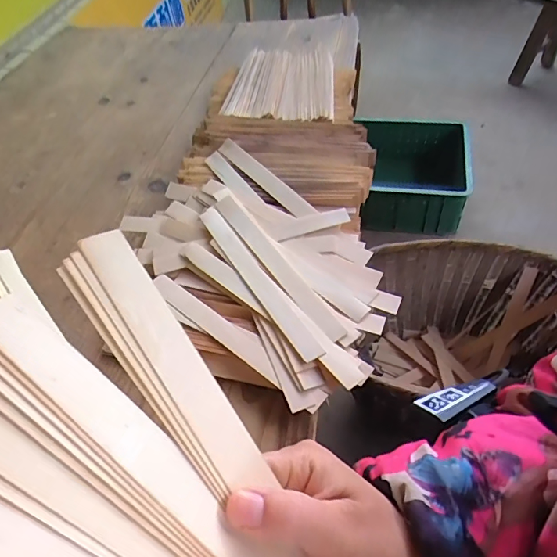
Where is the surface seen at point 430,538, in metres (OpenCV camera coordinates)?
(0.072, 0.122, 0.209)

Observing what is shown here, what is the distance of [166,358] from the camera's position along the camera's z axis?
20.5 centimetres

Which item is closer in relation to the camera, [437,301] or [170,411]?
[170,411]

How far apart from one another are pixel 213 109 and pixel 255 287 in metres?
0.442

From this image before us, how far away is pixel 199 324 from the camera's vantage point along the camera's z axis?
474 mm

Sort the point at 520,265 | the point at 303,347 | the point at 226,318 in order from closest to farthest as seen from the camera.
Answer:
the point at 303,347 → the point at 226,318 → the point at 520,265

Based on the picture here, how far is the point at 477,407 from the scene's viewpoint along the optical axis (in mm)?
331

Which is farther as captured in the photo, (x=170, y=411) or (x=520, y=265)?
(x=520, y=265)

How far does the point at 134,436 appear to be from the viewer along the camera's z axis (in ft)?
0.614

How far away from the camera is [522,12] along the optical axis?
116.5 centimetres

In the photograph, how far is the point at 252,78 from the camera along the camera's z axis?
791mm

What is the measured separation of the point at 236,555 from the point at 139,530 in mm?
44

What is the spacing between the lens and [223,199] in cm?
56.5

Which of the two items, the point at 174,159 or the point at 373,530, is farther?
the point at 174,159

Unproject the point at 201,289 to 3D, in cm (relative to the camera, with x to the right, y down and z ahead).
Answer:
(-8.7, 1.2, 50.3)

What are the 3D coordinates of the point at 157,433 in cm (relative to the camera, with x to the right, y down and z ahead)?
(-5.3, 6.8, 19.5)

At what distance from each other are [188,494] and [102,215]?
1.794 feet

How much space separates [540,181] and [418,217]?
1.301 feet

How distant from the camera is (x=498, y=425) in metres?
0.280

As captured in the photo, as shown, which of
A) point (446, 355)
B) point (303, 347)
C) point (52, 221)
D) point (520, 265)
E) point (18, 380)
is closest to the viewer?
point (18, 380)

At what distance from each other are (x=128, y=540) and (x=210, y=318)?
0.312 metres

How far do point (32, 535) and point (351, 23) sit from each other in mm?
1190

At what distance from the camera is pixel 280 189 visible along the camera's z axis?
1.890 feet
